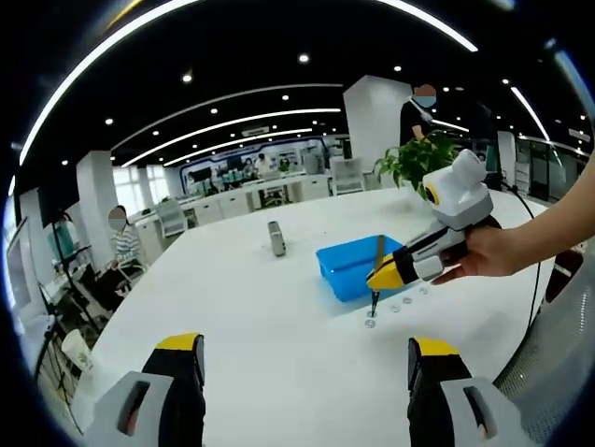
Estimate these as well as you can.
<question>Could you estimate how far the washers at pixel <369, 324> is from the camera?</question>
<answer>About 25.0 cm</answer>
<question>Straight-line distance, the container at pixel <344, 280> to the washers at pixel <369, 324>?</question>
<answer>About 8.3 cm</answer>
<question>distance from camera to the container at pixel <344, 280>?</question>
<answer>About 29.8 cm</answer>
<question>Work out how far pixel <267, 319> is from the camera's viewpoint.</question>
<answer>About 30.1 cm</answer>
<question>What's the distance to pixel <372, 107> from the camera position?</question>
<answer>About 273.1 cm</answer>
